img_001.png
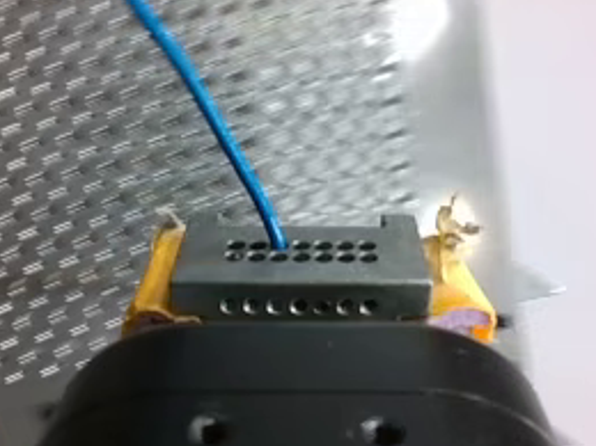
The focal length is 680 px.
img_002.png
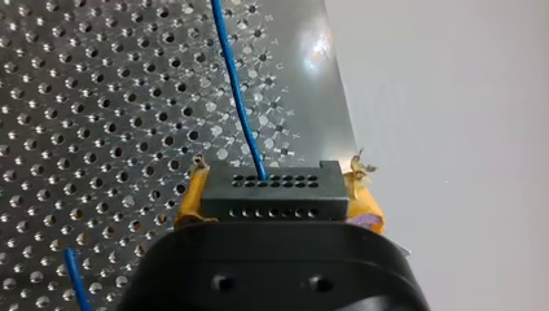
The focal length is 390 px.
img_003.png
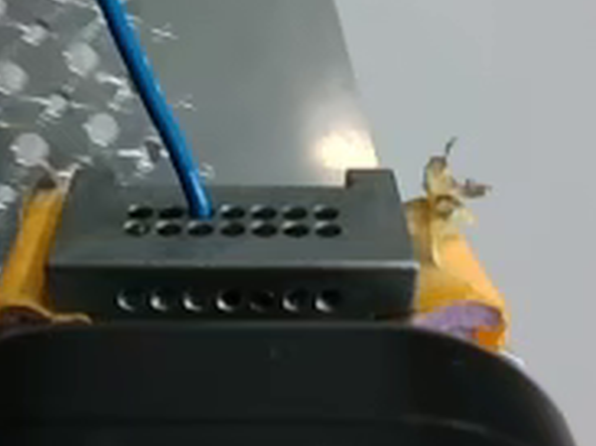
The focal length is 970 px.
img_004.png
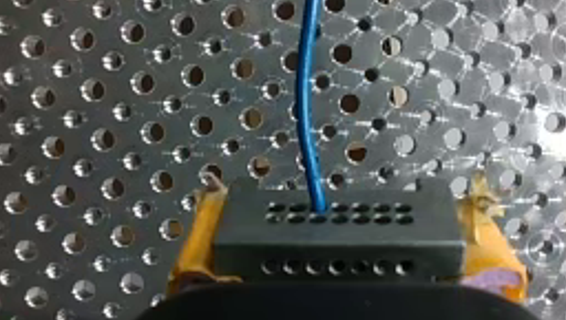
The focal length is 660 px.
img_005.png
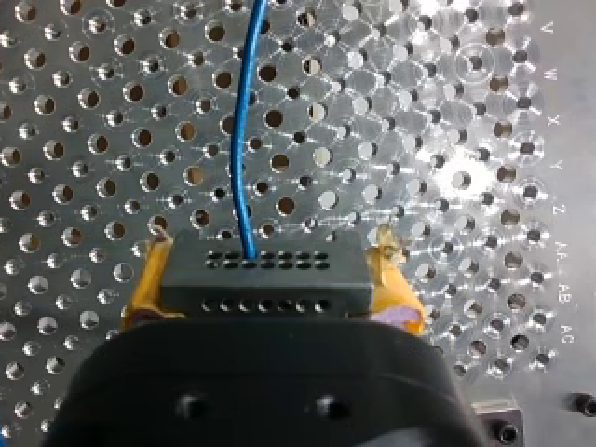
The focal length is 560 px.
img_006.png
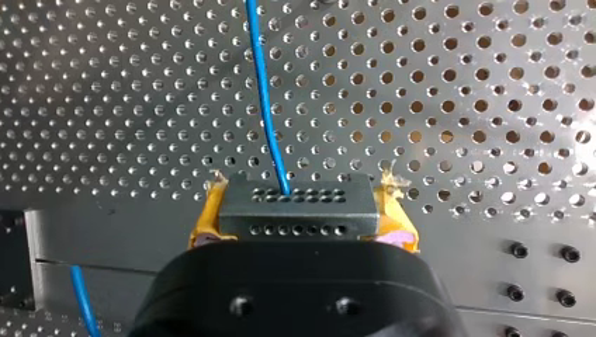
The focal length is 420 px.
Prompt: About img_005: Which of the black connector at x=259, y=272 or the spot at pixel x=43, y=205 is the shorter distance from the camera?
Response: black connector at x=259, y=272

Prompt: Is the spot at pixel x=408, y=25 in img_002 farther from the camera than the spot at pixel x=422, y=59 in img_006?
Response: Yep.

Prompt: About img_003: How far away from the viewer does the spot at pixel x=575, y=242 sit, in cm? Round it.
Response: 30

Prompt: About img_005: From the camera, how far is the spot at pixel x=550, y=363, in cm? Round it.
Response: 27

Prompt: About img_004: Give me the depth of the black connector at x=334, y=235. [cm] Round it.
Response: 11

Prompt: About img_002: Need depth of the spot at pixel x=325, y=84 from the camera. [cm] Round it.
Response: 33

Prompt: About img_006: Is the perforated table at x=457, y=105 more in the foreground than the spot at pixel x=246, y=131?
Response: Yep.

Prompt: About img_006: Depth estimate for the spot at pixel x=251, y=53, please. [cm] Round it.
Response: 31

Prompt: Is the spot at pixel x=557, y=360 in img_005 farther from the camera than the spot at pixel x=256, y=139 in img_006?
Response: Nope.

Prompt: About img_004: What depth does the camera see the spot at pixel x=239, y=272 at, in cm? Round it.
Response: 11

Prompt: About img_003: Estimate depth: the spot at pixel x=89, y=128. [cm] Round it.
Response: 26

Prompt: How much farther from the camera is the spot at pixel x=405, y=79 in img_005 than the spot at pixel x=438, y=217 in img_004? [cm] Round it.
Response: 14

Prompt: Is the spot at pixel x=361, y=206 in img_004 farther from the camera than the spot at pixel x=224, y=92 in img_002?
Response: Nope.

